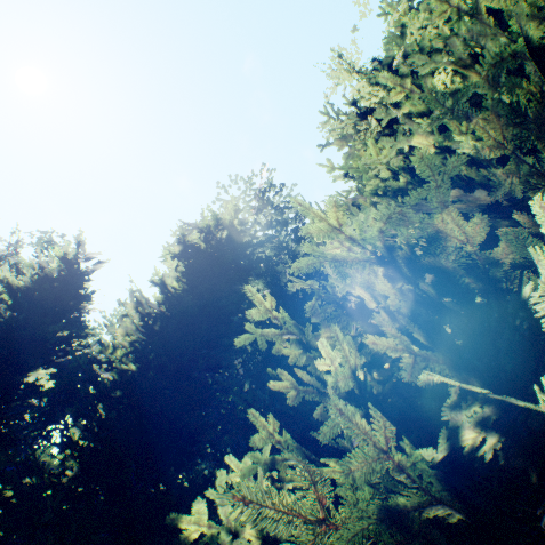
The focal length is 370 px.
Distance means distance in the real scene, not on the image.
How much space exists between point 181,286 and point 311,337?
8.96 m

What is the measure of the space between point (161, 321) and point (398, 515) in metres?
11.3

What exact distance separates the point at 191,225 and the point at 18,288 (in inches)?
264

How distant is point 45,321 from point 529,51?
14.9 metres

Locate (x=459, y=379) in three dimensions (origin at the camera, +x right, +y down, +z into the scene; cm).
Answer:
(199, 112, 377)

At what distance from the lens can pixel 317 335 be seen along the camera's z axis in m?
6.02

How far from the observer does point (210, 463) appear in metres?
22.3

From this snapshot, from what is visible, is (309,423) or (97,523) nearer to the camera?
(309,423)

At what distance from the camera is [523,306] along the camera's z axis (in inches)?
159

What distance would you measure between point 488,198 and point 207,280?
35.4 feet

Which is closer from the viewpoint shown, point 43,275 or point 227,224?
point 43,275

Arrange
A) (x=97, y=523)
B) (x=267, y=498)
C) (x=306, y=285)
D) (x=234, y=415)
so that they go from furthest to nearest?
(x=97, y=523) → (x=234, y=415) → (x=306, y=285) → (x=267, y=498)

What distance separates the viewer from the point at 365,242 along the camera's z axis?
4516 millimetres

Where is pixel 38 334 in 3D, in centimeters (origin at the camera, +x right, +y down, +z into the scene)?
(-736, 190, 1243)

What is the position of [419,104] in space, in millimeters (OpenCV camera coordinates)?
(3172, -3619, 7407)

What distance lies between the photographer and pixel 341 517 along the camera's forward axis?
275 centimetres

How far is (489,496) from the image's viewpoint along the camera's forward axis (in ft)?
11.6

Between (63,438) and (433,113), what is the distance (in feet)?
41.5

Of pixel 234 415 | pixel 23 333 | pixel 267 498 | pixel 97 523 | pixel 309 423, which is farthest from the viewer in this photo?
pixel 23 333

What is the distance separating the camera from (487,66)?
3.95m

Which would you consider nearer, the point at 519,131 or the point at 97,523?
the point at 519,131

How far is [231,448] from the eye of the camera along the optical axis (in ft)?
72.4

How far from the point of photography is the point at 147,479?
1164 cm
